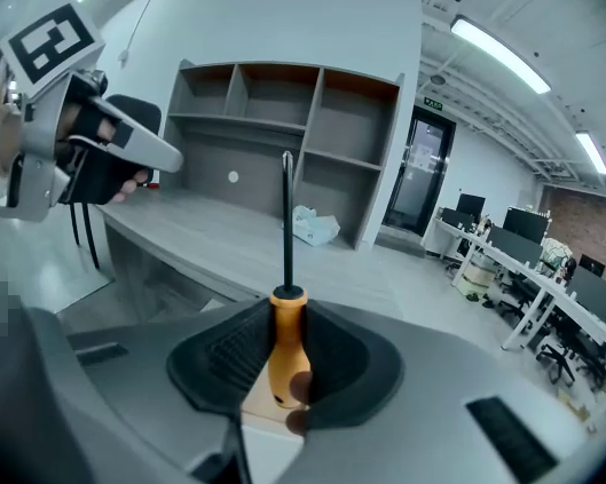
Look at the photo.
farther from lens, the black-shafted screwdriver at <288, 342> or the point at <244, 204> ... the point at <244, 204>
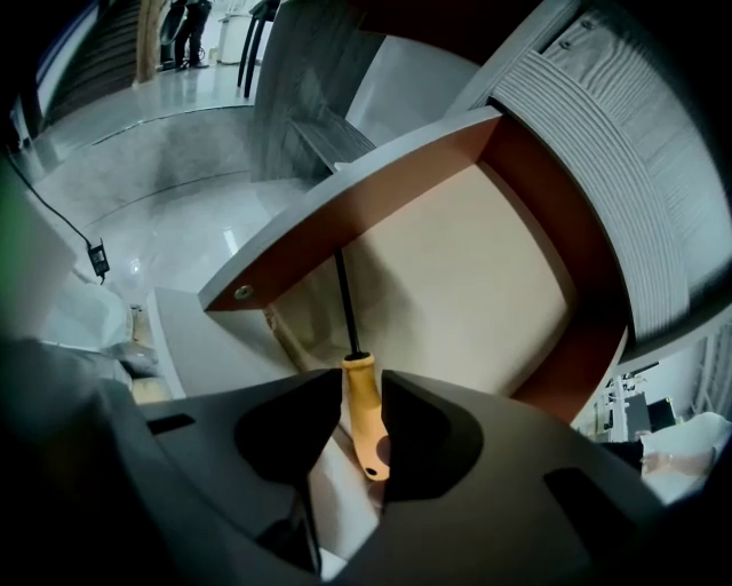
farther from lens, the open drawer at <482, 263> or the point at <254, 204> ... the point at <254, 204>
